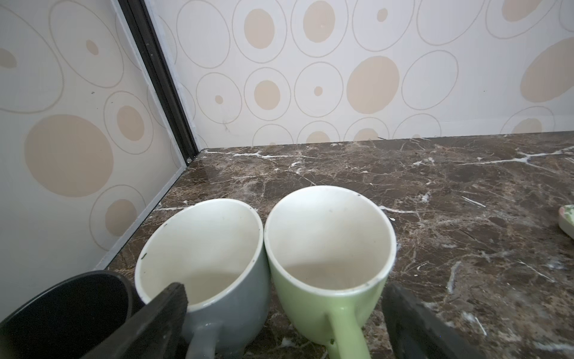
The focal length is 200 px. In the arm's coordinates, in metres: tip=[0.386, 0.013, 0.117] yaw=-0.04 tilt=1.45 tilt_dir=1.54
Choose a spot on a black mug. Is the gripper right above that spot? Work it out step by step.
Black mug: pixel (74, 314)
Where the gripper would land: below the picture
Error right in the picture ≈ -0.142 m
Error up in the picture ≈ 0.015 m
Picture right, in the arm's axes = (cos(yaw), sin(yaw)) = (cos(-0.04), sin(-0.04)) = (0.999, -0.040)
Picture up, in the arm's axes = (-sin(yaw), cos(yaw)) = (0.040, 0.999)
Move = error right × picture right + error up × picture up = -0.142 × (0.999, -0.040) + 0.015 × (0.040, 0.999) = (-0.141, 0.021) m
Goal = tip + move = (0.386, 0.013) + (-0.141, 0.021) = (0.245, 0.034) m
Distance to move = √((-0.141)² + 0.021²) = 0.143 m
Lined up (within 0.02 m)? 0.143 ≥ 0.02, so no
